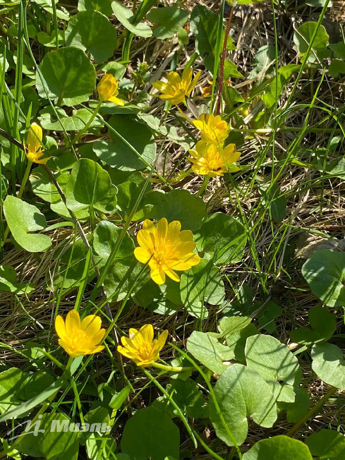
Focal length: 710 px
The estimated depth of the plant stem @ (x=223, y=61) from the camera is 0.414 m.
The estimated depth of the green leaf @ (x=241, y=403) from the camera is 0.318 m.
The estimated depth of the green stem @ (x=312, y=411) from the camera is 0.348 m.
